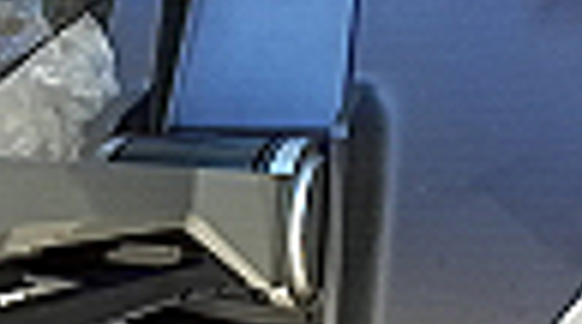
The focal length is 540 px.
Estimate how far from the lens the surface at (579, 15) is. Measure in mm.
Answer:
The depth is 376 mm.
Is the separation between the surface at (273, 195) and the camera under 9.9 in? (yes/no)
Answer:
No.
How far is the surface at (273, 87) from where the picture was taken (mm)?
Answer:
It's 465 mm away.
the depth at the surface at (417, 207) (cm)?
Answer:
I'd say 38.4 cm.
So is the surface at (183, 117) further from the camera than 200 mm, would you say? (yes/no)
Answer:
Yes.
